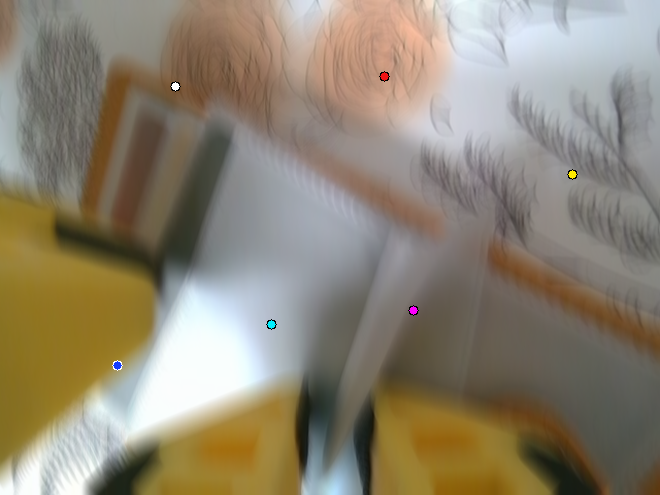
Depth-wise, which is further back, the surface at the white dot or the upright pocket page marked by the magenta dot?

The surface at the white dot, it's more distant.

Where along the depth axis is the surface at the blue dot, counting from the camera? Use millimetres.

71 millimetres from the camera.

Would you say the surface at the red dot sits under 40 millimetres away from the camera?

no

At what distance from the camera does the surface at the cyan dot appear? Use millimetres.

Close to 91 millimetres.

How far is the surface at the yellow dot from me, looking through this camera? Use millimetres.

73 millimetres.

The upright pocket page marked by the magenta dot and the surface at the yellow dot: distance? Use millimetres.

About 39 millimetres.

